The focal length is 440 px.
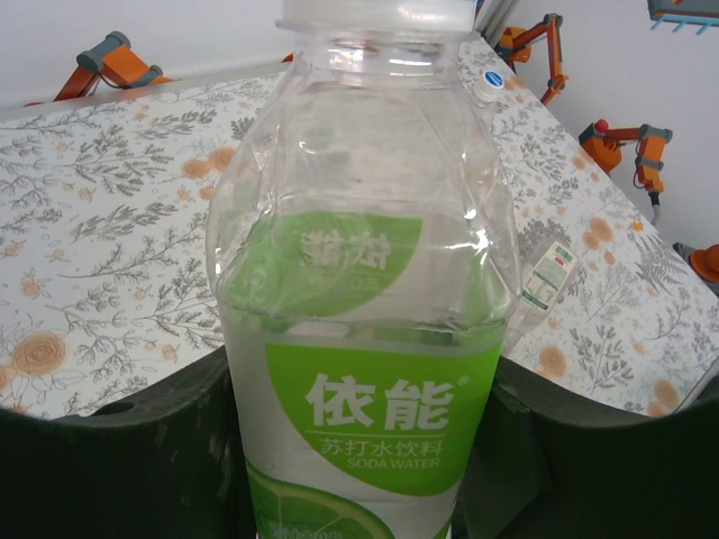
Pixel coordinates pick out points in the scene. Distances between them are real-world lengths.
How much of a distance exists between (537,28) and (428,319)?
38.91 inches

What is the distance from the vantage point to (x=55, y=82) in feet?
1.720

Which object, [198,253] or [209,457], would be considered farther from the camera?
[198,253]

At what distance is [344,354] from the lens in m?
0.076

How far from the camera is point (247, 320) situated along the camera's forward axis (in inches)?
3.00

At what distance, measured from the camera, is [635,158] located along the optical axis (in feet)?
2.667

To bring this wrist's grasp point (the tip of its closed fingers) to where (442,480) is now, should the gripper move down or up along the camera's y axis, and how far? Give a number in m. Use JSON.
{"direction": "down", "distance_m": 0.026}

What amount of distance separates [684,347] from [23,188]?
2.888ft

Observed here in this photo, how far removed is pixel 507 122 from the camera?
0.772 m

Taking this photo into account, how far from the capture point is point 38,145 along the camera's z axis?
48.3 centimetres

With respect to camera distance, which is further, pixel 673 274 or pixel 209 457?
pixel 673 274

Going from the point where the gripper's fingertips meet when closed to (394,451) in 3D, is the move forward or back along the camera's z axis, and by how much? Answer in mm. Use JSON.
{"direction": "back", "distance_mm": 63}

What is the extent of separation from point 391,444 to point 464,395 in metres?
0.017

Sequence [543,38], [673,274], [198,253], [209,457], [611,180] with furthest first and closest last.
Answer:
[543,38] → [611,180] → [673,274] → [198,253] → [209,457]

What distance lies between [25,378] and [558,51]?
3.213ft

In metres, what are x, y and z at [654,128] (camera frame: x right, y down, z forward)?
(0.529, -0.251, 0.769)

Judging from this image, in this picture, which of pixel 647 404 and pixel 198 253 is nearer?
pixel 198 253

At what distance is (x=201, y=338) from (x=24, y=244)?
197mm

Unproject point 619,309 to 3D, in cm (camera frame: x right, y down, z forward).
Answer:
(38.8, 5.7, 64.1)

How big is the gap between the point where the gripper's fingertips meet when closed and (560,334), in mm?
517

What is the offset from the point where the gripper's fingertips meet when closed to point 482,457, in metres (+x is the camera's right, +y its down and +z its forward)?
(0.025, 0.021, -0.057)

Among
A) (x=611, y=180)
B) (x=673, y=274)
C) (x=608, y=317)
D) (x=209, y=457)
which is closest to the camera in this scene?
(x=209, y=457)

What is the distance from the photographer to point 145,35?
0.539 meters

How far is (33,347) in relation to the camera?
391mm

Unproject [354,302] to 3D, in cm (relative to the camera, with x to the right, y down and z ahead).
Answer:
(0.0, 0.5, 7.5)

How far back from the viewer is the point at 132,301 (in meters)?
0.436
